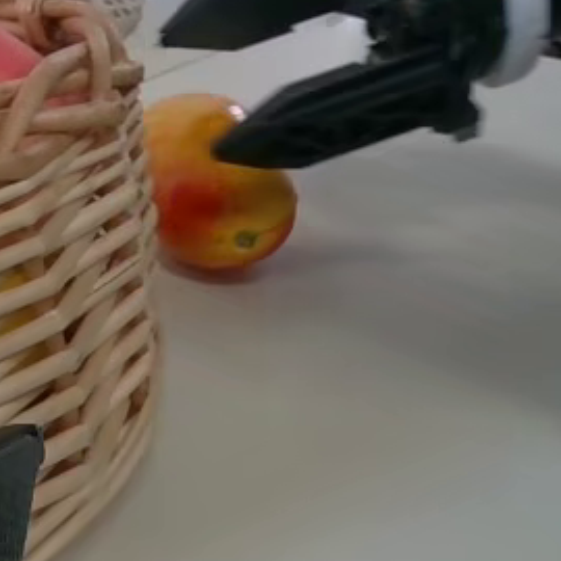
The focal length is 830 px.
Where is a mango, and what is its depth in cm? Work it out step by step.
Pixel: (217, 204)
Edges: (209, 94), (236, 275)
Size in the image = sqrt((236 - 209)^2 + (275 - 94)^2) = 183 px
Actual size: about 6.6 cm
Distance from the camera = focal length * actual size / size in the image = 830 * 6.6 / 183 = 29.9 cm
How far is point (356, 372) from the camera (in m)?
0.273
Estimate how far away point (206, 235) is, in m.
0.300
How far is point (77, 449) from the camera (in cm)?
18.6
